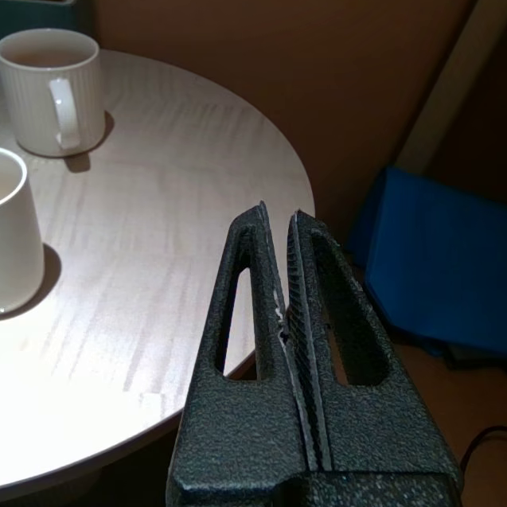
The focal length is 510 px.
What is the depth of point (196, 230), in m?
0.457
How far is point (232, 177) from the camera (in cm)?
52.2
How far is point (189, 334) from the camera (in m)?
0.373
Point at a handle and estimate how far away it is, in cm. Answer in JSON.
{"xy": [70, 138], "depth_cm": 47.5}
